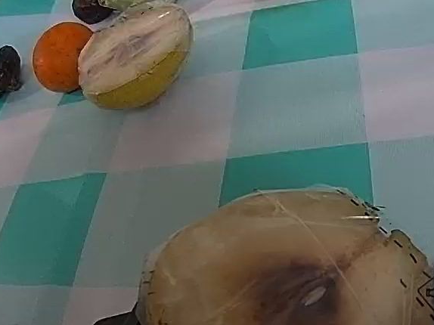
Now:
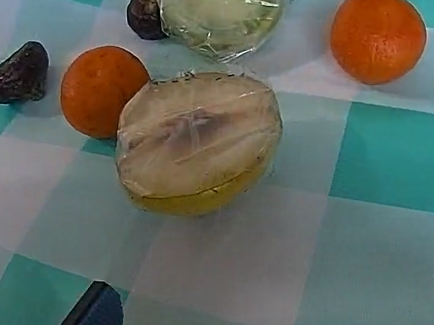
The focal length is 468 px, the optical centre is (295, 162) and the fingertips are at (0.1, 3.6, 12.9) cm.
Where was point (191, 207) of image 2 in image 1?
[137, 93]
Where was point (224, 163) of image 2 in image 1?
[152, 54]
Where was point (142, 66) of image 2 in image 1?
[89, 28]
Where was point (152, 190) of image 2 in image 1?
[105, 87]
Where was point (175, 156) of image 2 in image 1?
[119, 63]
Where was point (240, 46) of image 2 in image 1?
out of view
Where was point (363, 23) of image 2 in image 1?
out of view
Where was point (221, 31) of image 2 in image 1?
out of view
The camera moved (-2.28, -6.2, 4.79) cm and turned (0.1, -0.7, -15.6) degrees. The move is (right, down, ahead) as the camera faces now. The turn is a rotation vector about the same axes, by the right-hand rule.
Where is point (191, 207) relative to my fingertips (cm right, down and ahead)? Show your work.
Match in image 1: (137, 93)
Lens distortion: small
With the camera's turn undone = (137, 93) rotated by (-0.1, 0.7, 15.6) degrees = (167, 55)
Shift in y = 55 - 207 = -152 px
Pixels from centre = 55 - 162 = -107 px
Depth = (focal length × move down - pixels from centre × move ahead) / shift = (468 × (-6.2) - (-107) × 4.79) / (-152) = (-2901.6 - (-512.53)) / (-152) = -2389.07 / (-152) = 15.7 cm
Right of the camera = (x - centre x) × depth / focal length = (191 - 295) × 15.7 / 468 = -3.5 cm
Down from the camera = (y - centre y) × depth / focal length = (207 - 162) × 15.7 / 468 = 1.5 cm
Offset = (right, down, depth) - fingertips = (-3.5, 1.5, 15.7) - (0.1, 3.6, 12.9) = (-3.6, -2.1, 2.8) cm
Between the fingers? no
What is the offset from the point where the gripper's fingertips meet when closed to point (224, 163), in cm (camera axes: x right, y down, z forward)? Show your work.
Match in image 1: (152, 54)
Lens distortion: noticeable, but triangulation still works here
With the camera's turn undone = (152, 54) rotated by (-0.1, 0.7, 15.6) degrees = (192, 22)
Shift in y = 22 - 163 = -141 px
Pixels from centre = 22 - 162 = -140 px
Depth = (focal length × move down - pixels from centre × move ahead) / shift = (468 × (-6.2) - (-140) × 4.79) / (-141) = (-2901.6 - (-670.6)) / (-141) = -2231 / (-141) = 15.8 cm
Right of the camera = (x - centre x) × depth / focal length = (224 - 295) × 15.8 / 468 = -2.4 cm
Down from the camera = (y - centre y) × depth / focal length = (163 - 162) × 15.8 / 468 = 0.0 cm
Offset = (right, down, depth) - fingertips = (-2.4, 0.0, 15.8) - (0.1, 3.6, 12.9) = (-2.5, -3.6, 2.9) cm
Between the fingers? no
